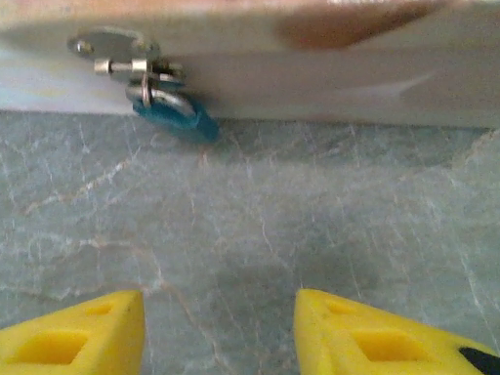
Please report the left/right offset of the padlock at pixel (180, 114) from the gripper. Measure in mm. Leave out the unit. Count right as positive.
-13

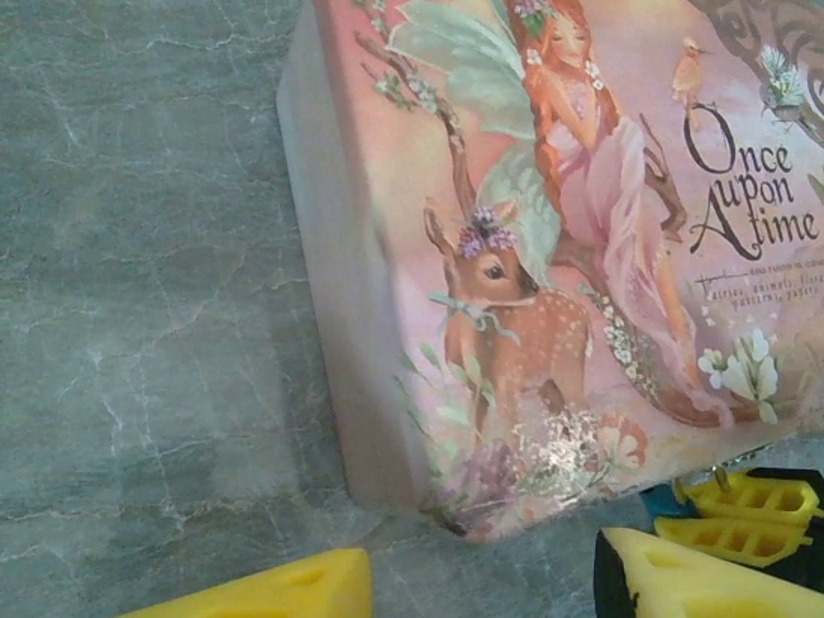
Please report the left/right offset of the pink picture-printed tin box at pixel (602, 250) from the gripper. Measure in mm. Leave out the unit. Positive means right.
36

